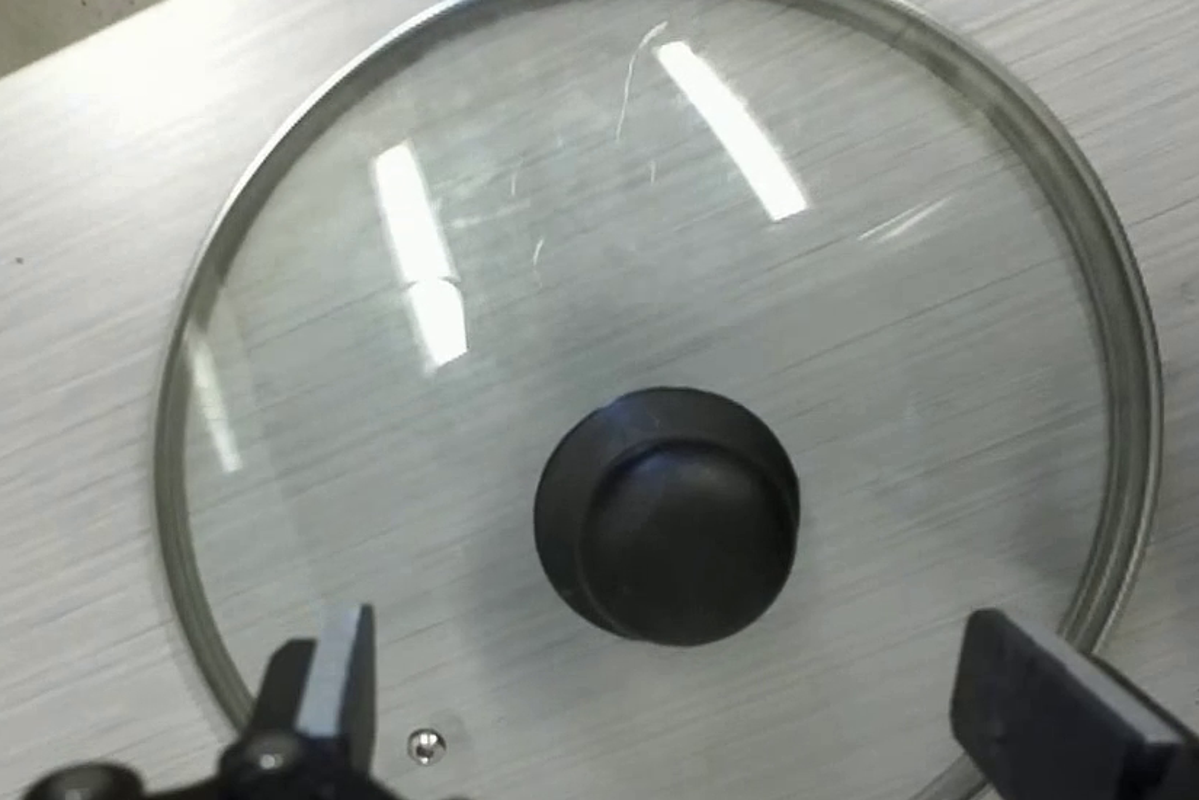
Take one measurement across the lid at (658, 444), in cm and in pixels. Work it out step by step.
Real size ≈ 25.0 cm
Edges: (156, 444), (1157, 444)
Size in pixels = 1157 - 156 = 1001 px
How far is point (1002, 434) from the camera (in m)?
0.268
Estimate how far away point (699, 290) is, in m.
0.258
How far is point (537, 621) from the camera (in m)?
0.281
